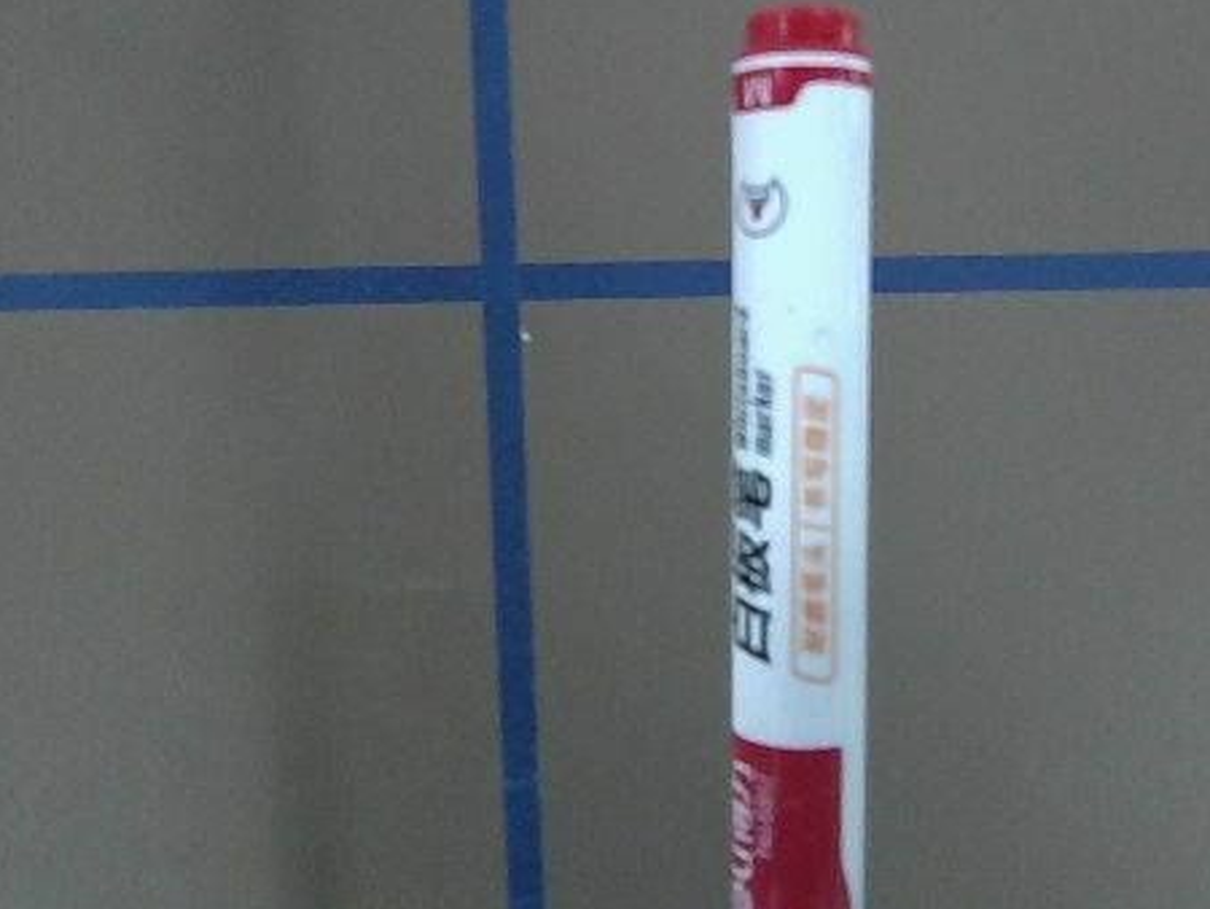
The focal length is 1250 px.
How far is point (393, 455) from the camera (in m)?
0.336
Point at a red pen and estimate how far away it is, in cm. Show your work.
Pixel: (797, 547)
Opposite edges: (729, 490), (866, 491)
Apparent size = sqrt((866 - 729)^2 + (491 - 490)^2) = 137 px
Real size: about 1.4 cm
Distance from the camera = focal length * real size / apparent size = 1250 * 1.4 / 137 = 12.8 cm
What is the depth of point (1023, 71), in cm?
33.5
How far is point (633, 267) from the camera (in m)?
0.335
